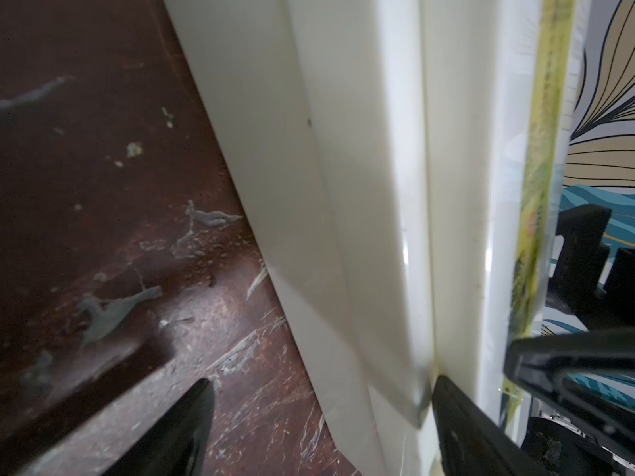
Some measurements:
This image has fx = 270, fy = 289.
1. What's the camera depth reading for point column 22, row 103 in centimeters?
Approximately 7 centimeters.
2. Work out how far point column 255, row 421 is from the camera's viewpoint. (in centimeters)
Approximately 14 centimeters.
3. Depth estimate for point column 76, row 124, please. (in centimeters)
Approximately 8 centimeters.
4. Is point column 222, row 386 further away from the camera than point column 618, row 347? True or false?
True.
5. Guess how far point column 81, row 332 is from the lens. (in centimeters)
Approximately 9 centimeters.
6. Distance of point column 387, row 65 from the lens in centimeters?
Approximately 5 centimeters.
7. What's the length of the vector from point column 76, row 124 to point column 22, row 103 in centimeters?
Approximately 1 centimeter.
